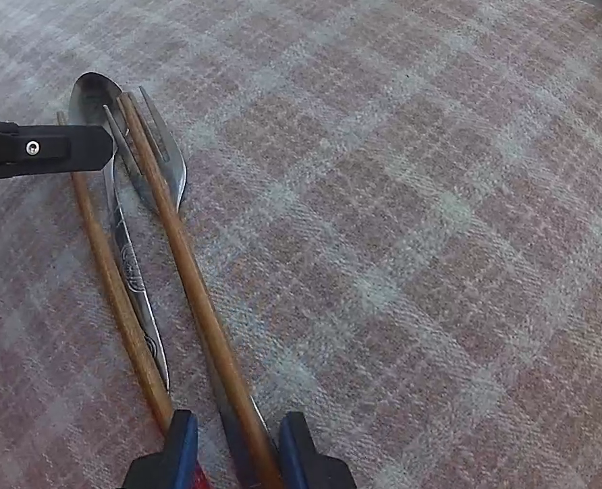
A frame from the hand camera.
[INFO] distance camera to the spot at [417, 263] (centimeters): 13.4
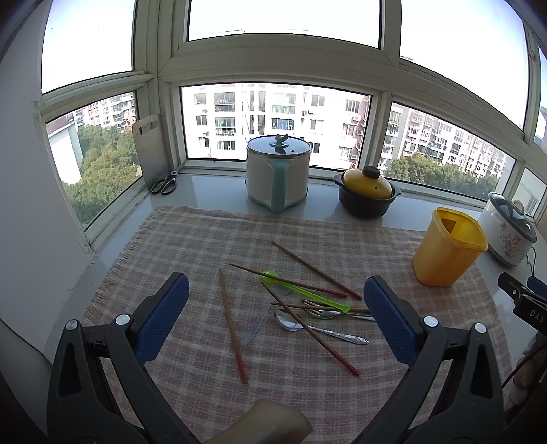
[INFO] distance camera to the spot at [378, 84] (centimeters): 45.6
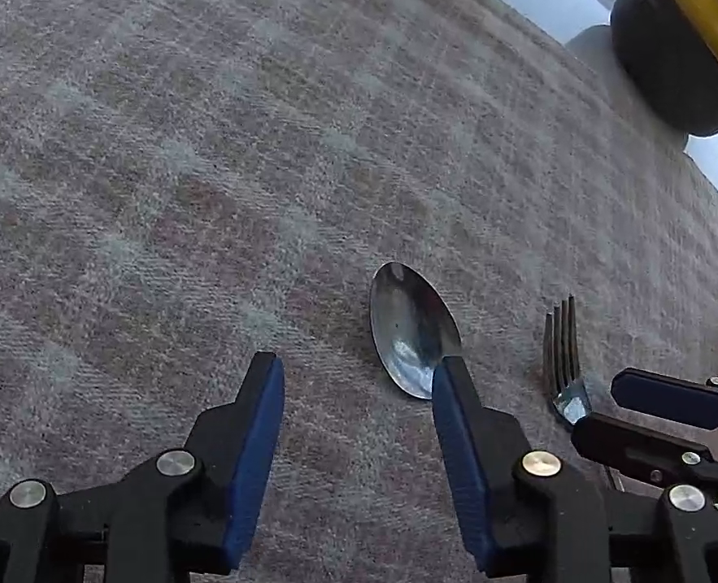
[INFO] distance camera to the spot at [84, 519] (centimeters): 6.7
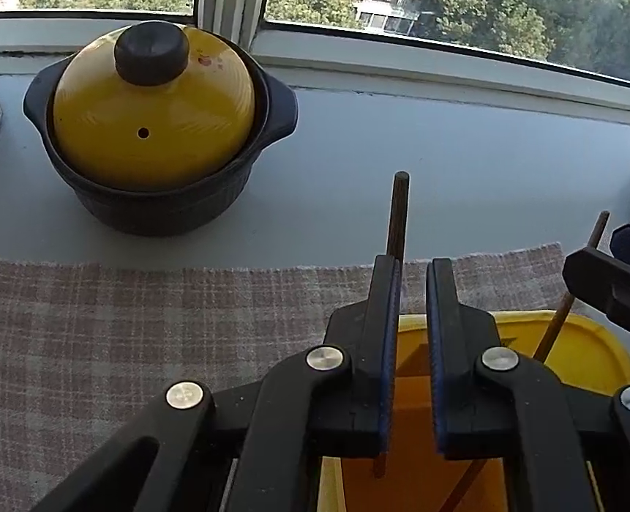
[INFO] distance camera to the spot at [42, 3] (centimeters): 35.9
